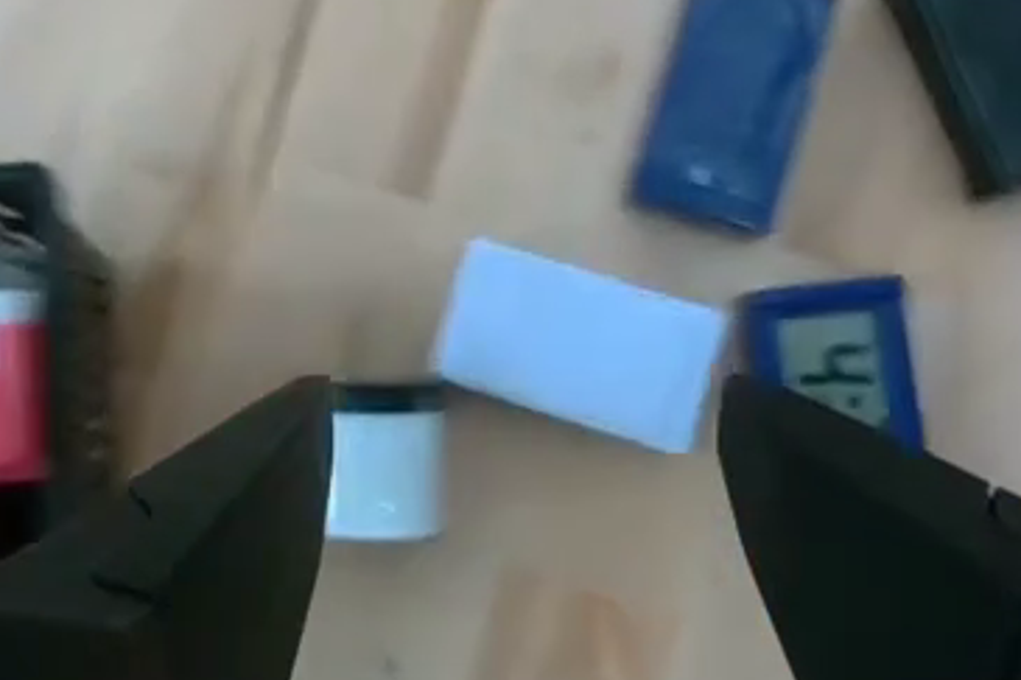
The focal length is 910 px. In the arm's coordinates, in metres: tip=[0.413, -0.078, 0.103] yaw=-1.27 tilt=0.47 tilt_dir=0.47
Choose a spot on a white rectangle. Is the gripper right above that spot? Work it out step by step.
White rectangle: at (580, 345)
Going straight down, the gripper lands at: (534, 381)
Offset right in the picture ~ 0.011 m
Offset up in the picture ~ 0.008 m
Picture right, in the arm's axes = (cos(yaw), sin(yaw)) = (cos(-1.27), sin(-1.27)) = (0.296, -0.955)
Picture up, in the arm's axes = (-sin(yaw), cos(yaw)) = (0.955, 0.296)
Move = offset right * picture right + offset up * picture up = 0.011 * (0.296, -0.955) + 0.008 * (0.955, 0.296) = (0.011, -0.008) m
Target = tip + move = (0.413, -0.078) + (0.011, -0.008) = (0.424, -0.086) m
Length of the move = sqrt(0.011**2 + (-0.008)**2) = 0.014 m
Lined up (within 0.02 m)? 0.014 < 0.02, so yes
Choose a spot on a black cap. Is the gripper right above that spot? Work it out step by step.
Black cap: at (390, 395)
Going straight down, the gripper lands at: (534, 381)
Offset right in the picture ~ -0.032 m
Offset up in the picture ~ -0.003 m
Picture right, in the arm's axes = (cos(yaw), sin(yaw)) = (cos(-1.27), sin(-1.27)) = (0.296, -0.955)
Picture up, in the arm's axes = (-sin(yaw), cos(yaw)) = (0.955, 0.296)
Move = offset right * picture right + offset up * picture up = -0.032 * (0.296, -0.955) + (-0.003) * (0.955, 0.296) = (-0.012, 0.030) m
Target = tip + move = (0.413, -0.078) + (-0.012, 0.030) = (0.401, -0.048) m
Length of the move = sqrt((-0.012)**2 + 0.030**2) = 0.032 m
Lined up (within 0.02 m)? 0.032 >= 0.02, so no
